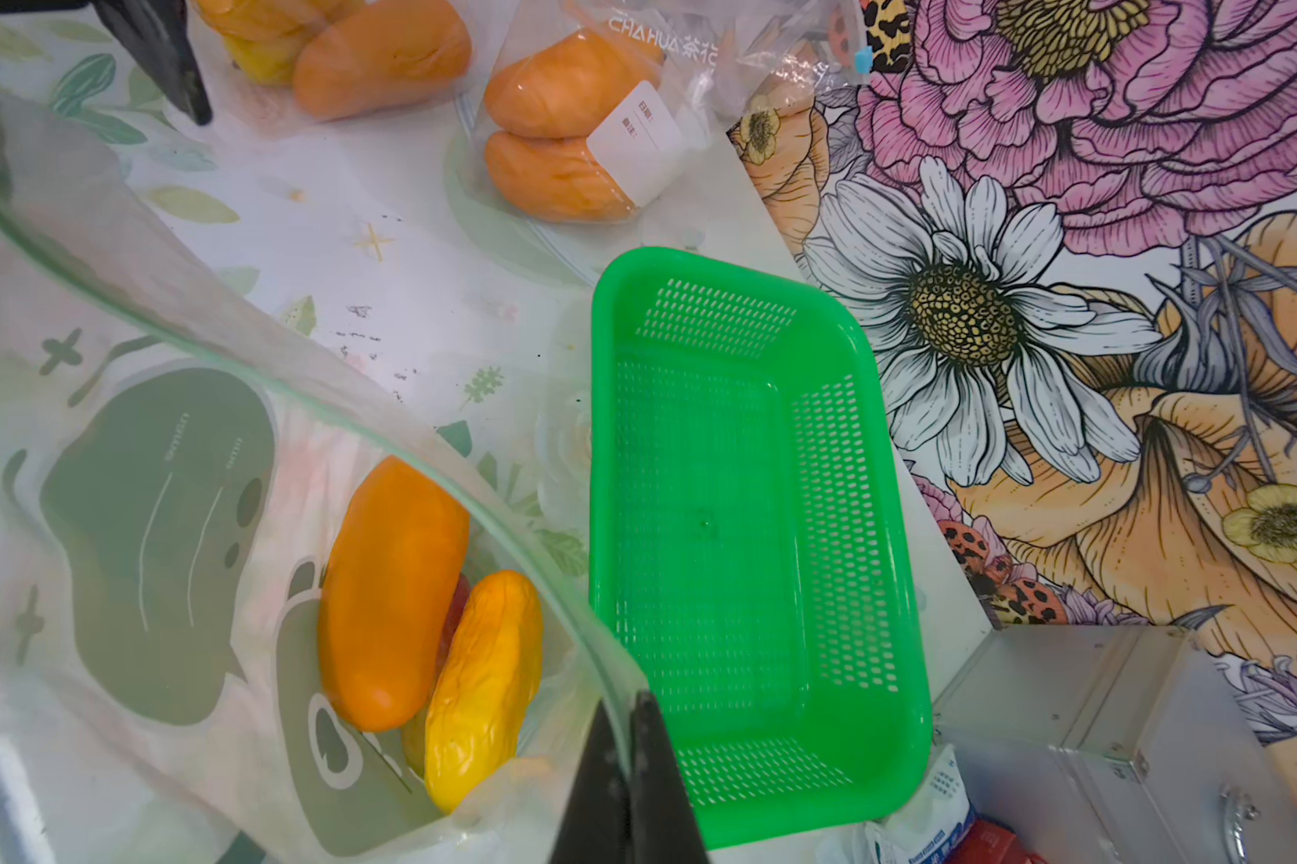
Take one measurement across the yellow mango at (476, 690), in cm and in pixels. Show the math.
True span ≈ 4.7 cm
Endpoints: (440, 678), (527, 708)
Span in pixels = √((527 − 440)² + (708 − 678)²) = 92 px
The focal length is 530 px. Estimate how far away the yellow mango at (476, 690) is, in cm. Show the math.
Distance from the camera = focal length × true span / span in pixels = 530 × 4.7 / 92 = 27.1 cm
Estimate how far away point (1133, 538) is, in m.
0.445
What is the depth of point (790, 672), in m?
0.448
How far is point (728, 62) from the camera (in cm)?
37.5
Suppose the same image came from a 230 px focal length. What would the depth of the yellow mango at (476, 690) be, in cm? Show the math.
Distance from the camera = focal length × true span / span in pixels = 230 × 4.7 / 92 = 11.8 cm
